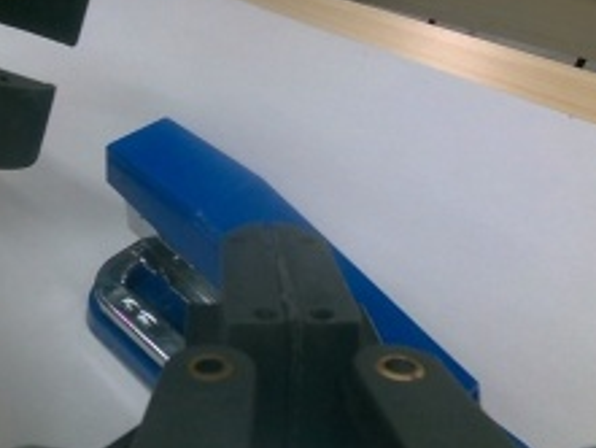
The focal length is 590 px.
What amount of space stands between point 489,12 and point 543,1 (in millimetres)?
113

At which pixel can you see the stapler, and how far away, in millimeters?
(184,198), 146 millimeters

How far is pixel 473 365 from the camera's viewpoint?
0.595 ft

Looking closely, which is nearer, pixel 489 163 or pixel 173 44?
pixel 489 163

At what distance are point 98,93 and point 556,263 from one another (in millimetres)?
226

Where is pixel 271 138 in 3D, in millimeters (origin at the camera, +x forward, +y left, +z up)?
(272, 13, 39)

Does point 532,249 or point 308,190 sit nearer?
point 532,249

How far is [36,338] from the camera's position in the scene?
0.177 meters

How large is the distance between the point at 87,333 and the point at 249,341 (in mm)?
131

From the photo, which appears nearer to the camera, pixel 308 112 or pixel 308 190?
pixel 308 190

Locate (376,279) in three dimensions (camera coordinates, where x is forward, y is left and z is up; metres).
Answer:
(0.207, -0.026, -0.019)

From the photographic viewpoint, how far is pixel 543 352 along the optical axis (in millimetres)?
187

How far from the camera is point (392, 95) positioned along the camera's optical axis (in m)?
0.305

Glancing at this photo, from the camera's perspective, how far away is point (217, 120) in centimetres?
28.3

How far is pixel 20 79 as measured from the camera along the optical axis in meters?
0.130

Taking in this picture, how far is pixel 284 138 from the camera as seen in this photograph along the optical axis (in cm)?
27.2

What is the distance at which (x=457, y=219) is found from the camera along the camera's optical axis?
0.765ft

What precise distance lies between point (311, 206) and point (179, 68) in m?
0.138
